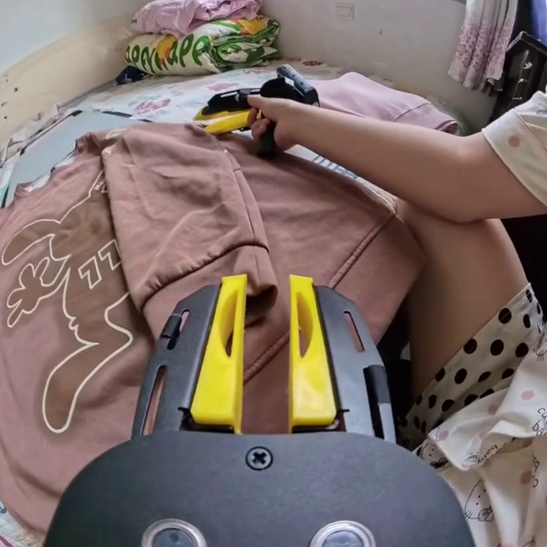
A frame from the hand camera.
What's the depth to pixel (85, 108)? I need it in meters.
0.972 m

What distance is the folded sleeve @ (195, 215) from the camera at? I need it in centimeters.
29.6 cm

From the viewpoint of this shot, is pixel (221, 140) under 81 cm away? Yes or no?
Yes

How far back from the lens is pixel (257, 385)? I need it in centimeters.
18.6 cm

